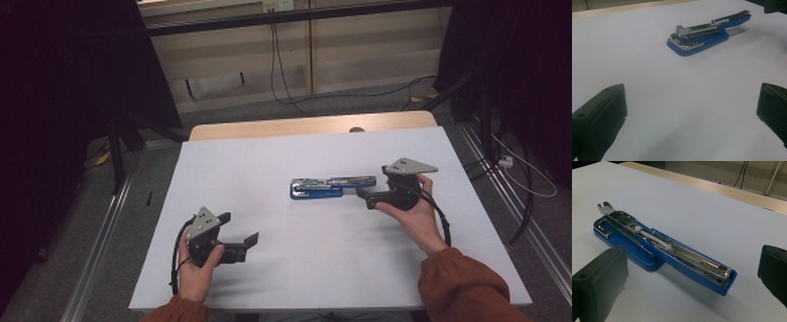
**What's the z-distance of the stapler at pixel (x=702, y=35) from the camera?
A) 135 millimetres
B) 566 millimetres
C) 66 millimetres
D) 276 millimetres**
D

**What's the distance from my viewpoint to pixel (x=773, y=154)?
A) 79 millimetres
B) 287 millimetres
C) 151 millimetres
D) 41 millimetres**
C

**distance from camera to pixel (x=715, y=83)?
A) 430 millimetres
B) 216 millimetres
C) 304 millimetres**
B

